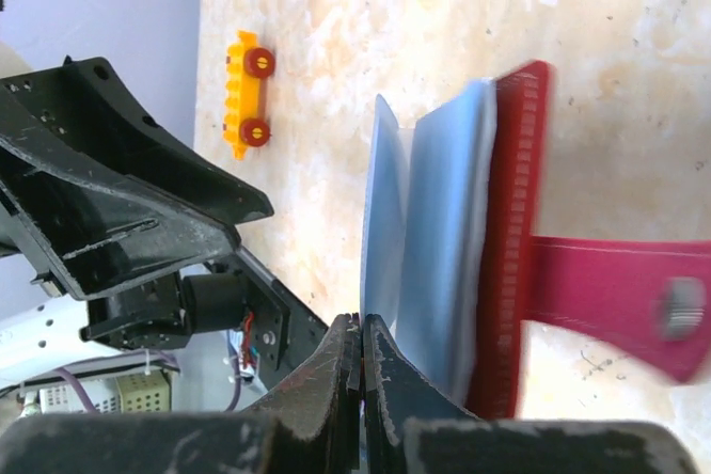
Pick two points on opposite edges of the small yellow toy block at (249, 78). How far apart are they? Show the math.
True span ≈ 10.9 cm
Edge pixels: (247, 149), (251, 32)
Span in the image = √((251 − 247)² + (149 − 32)²) = 117 px
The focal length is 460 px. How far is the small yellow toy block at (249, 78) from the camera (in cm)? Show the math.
Distance = focal length × true span ÷ span in the image = 460 × 10.9 ÷ 117 = 42.9 cm
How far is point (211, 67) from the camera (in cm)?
58.0
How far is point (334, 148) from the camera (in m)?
0.361
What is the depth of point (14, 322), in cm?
41.5
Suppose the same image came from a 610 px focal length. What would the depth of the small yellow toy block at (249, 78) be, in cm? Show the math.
Distance = focal length × true span ÷ span in the image = 610 × 10.9 ÷ 117 = 56.8 cm
